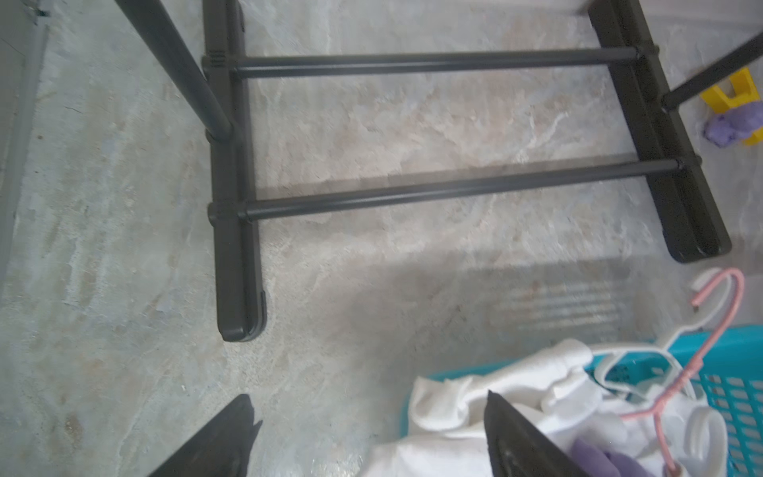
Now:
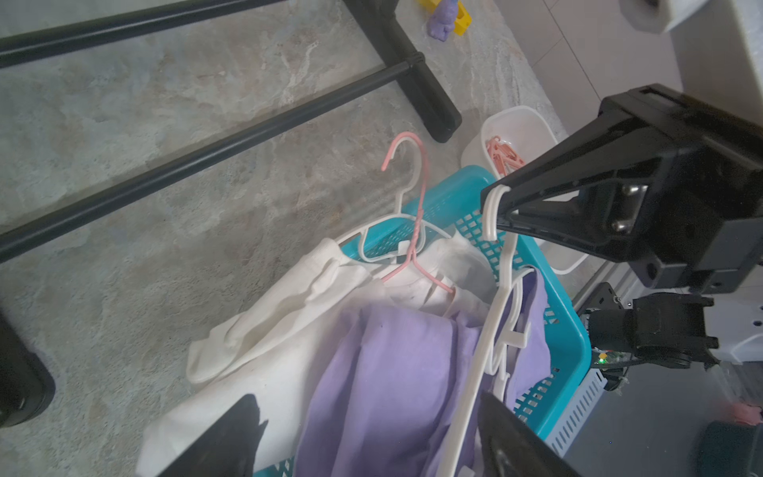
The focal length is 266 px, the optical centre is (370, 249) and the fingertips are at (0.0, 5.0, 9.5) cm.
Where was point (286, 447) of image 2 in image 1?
out of view
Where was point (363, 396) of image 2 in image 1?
out of view
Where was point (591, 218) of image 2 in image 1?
out of view
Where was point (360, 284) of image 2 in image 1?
[597, 411]
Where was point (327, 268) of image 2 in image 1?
[573, 377]
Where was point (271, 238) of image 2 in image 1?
[459, 285]
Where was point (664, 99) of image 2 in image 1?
out of view
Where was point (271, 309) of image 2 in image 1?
[503, 389]
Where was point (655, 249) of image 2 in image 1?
out of view
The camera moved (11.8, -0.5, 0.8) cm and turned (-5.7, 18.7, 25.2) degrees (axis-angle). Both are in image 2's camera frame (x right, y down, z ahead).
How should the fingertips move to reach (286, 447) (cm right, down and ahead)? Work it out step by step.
Match in image 1: out of view, so can't triangulate
Estimated depth ≈ 17.6 cm
Right of the camera ≈ -5.6 cm
Down from the camera ≈ 12.2 cm
From the fingertips = (right, down, depth) - fingertips = (-5.6, 12.2, 17.6) - (0.0, 5.0, 9.5) = (-5.6, 7.2, 8.1) cm
Between the fingers? no
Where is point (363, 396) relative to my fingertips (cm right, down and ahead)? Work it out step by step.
Match in image 1: out of view, so can't triangulate
Estimated depth ≈ 15.7 cm
Right of the camera ≈ -0.4 cm
Down from the camera ≈ 8.1 cm
From the fingertips = (right, down, depth) - fingertips = (-0.4, 8.1, 15.7) - (0.0, 5.0, 9.5) = (-0.4, 3.1, 6.2) cm
Between the fingers? no
